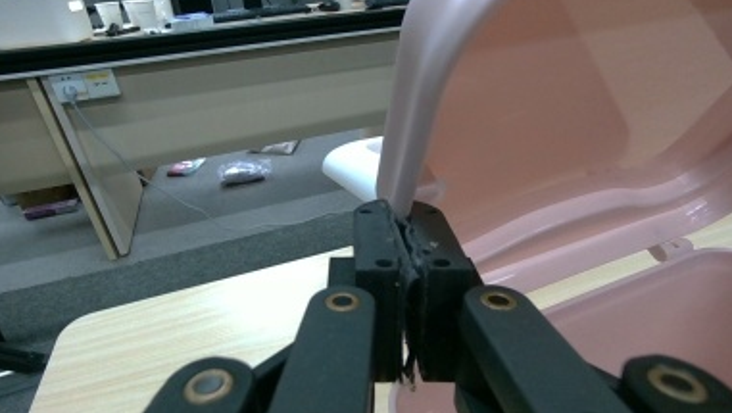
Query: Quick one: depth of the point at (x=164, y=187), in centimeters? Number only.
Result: 202.7
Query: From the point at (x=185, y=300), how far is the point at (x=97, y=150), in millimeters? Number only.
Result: 1237
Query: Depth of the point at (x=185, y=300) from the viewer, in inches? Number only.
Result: 15.9
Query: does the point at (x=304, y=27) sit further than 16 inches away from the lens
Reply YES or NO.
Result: YES
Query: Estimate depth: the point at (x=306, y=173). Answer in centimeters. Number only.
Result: 206.9
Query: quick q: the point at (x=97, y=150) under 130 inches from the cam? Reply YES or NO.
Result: YES
